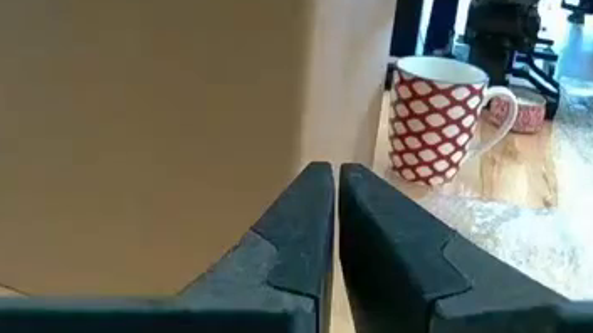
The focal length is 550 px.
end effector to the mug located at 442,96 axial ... 0.32 meters.
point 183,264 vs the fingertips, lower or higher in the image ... Lower.
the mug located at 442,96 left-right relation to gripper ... Right.
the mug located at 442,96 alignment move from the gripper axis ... 0.11 meters right; 0.09 meters down.
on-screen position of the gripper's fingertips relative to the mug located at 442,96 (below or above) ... Below.
